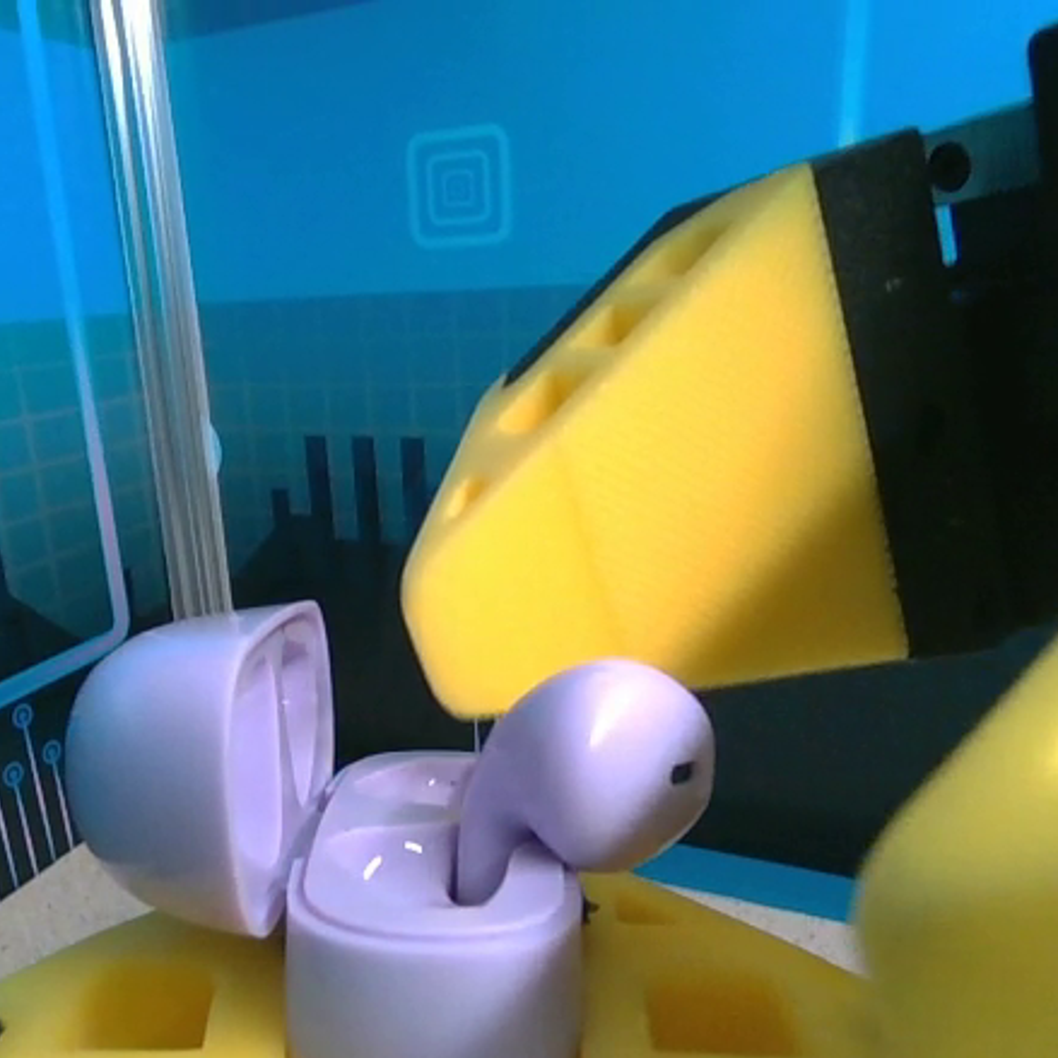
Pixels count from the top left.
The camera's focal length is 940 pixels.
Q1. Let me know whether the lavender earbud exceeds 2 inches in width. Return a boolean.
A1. False

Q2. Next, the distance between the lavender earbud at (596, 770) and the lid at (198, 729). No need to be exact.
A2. Around 1 inch

